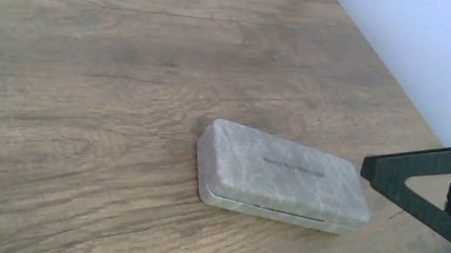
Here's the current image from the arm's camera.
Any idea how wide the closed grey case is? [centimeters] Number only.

7.2

